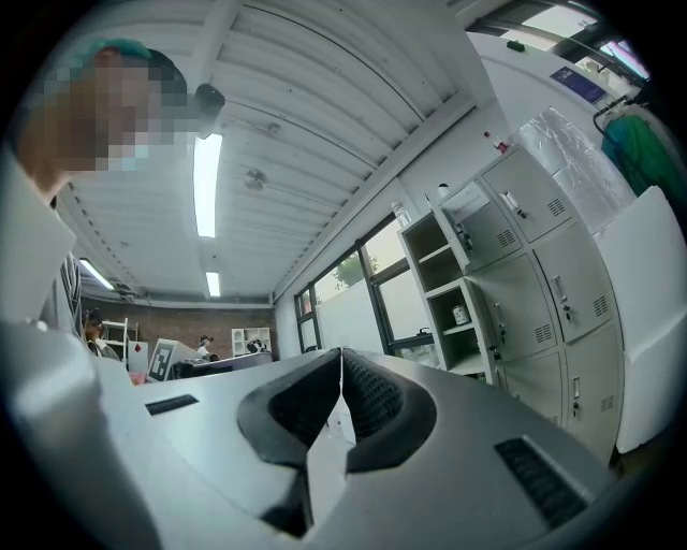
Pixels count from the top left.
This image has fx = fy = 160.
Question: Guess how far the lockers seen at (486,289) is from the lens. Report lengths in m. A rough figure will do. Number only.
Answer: 0.6

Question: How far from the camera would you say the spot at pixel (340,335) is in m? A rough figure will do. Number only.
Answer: 2.7

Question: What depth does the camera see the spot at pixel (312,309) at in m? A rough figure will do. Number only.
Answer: 3.4

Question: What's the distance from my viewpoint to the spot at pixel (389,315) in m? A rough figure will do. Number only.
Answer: 1.9

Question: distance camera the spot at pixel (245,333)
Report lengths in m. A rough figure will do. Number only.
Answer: 3.9

